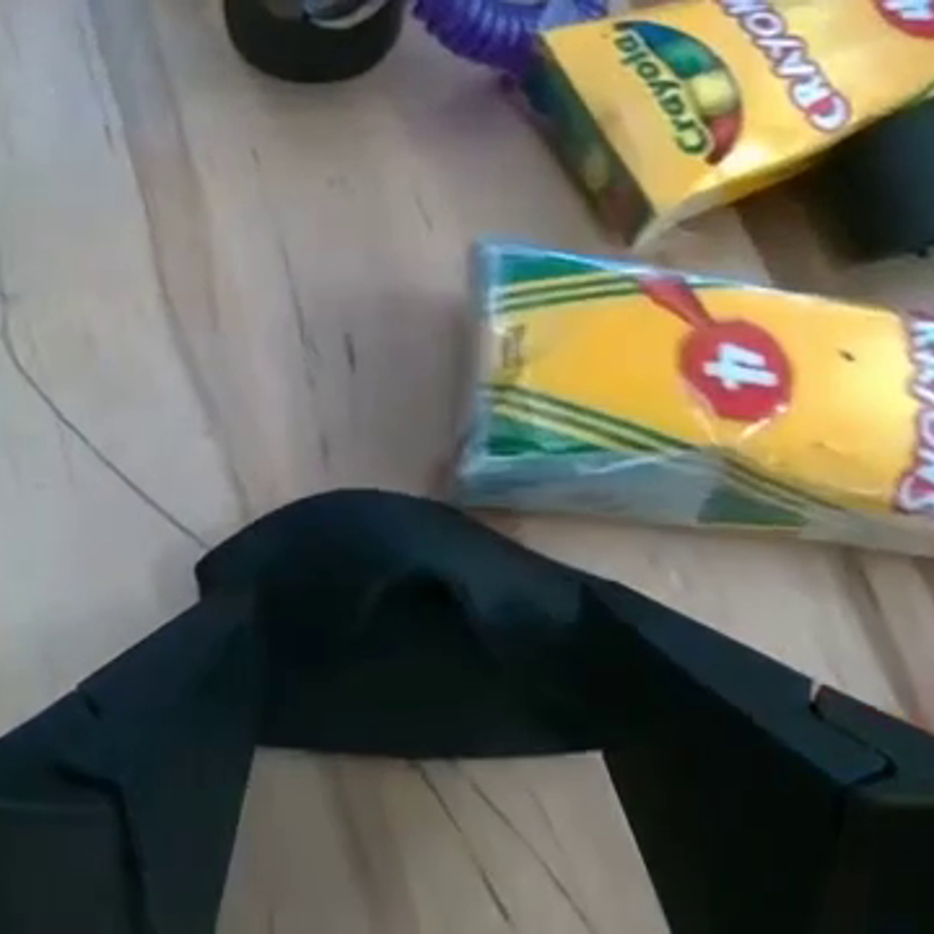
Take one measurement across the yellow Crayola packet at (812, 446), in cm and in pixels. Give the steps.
True size ≈ 3.1 cm
Edges: (802, 534), (829, 300)
Apparent size = √((829 − 802)² + (534 − 300)²) = 236 px
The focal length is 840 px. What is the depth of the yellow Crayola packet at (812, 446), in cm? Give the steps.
Depth = focal length × true size / apparent size = 840 × 3.1 / 236 = 11.0 cm
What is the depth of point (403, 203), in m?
0.130
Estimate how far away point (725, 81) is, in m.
0.122
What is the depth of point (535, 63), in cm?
13.1
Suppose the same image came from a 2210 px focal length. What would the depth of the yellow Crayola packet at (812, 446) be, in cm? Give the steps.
Depth = focal length × true size / apparent size = 2210 × 3.1 / 236 = 29.0 cm
